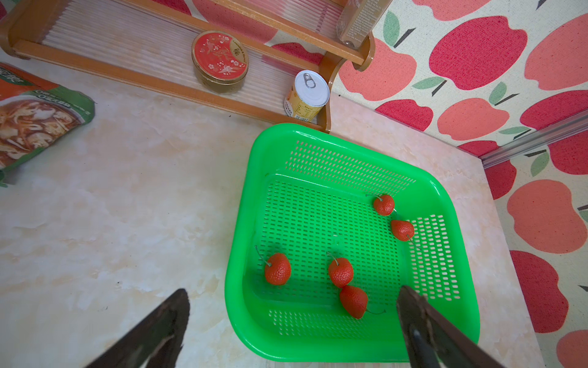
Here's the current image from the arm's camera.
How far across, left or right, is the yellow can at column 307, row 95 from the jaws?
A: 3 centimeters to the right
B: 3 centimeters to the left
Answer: A
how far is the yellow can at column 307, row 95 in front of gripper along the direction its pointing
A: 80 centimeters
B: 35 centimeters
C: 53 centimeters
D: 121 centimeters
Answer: B
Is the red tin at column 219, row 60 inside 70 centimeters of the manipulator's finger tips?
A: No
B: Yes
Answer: B
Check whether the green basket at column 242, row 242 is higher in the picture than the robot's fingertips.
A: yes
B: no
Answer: A
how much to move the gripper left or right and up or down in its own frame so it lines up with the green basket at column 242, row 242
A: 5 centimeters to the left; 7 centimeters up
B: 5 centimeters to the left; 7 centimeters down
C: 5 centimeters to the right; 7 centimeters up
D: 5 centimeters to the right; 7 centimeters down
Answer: B
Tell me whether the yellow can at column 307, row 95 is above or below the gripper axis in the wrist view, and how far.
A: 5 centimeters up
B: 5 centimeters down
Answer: A
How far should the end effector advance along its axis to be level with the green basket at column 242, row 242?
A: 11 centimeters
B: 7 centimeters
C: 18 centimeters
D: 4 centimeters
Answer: A
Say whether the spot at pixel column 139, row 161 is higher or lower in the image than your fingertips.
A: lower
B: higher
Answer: B
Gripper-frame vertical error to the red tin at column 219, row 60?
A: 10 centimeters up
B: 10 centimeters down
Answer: A
